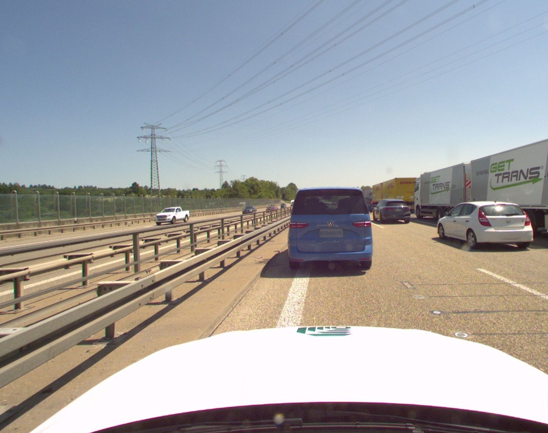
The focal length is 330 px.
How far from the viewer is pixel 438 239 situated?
40.9ft

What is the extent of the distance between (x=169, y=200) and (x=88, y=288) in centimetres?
4929

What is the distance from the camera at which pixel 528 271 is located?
6331 mm

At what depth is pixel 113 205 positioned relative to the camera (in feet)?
133

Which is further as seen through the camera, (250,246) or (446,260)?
(250,246)

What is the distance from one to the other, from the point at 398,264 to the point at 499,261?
2.55 metres

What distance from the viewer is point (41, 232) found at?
30840mm

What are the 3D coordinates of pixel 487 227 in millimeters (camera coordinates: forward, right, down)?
(9053, 6332, 350)

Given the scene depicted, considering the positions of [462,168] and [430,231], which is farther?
[462,168]

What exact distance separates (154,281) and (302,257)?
3.51 metres

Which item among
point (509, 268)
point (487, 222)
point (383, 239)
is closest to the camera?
point (509, 268)

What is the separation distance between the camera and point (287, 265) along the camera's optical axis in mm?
8219

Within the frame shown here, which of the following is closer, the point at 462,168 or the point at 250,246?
the point at 250,246

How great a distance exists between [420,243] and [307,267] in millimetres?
5892

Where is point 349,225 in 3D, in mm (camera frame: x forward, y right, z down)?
(6847, 1632, 183)

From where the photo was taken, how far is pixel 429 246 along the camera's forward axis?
1054 cm

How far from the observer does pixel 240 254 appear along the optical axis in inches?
364

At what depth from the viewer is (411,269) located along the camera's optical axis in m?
7.08

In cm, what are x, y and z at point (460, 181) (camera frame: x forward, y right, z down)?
(1787, 1086, -200)

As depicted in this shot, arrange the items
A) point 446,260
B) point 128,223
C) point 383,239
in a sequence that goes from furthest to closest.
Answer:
point 128,223
point 383,239
point 446,260

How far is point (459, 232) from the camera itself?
10633mm

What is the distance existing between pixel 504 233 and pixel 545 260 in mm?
1687

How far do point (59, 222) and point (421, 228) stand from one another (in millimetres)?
31071
